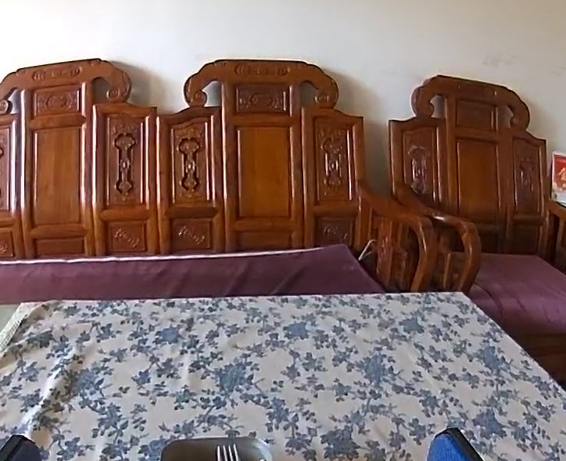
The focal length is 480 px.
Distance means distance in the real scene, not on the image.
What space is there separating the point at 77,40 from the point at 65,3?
15.3cm

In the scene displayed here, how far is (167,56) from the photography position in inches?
61.76

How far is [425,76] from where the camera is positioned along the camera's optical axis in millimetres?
1705

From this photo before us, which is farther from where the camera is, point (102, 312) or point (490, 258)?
point (490, 258)

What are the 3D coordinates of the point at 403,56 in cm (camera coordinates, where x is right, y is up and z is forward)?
(45.0, 65.2, 167.5)

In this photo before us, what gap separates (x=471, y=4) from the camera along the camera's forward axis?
1648mm

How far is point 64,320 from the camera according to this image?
85.5 centimetres

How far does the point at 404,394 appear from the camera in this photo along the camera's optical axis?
0.686 metres

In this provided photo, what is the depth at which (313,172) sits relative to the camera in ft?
5.396

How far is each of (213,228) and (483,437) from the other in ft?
3.872

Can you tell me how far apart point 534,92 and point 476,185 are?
0.522 meters

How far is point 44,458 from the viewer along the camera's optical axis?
0.496 meters

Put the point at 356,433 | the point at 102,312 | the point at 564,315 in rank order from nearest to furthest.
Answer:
the point at 356,433 < the point at 102,312 < the point at 564,315

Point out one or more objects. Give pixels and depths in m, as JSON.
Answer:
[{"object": "blue floral tablecloth", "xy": [316, 380], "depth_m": 0.711}, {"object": "wooden armchair", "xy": [535, 269], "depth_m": 1.551}]

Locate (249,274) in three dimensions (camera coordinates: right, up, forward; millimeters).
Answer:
(-98, -129, 1419)

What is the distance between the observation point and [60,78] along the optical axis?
1487 millimetres

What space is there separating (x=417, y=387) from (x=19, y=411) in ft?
1.985

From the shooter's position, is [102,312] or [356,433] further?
[102,312]
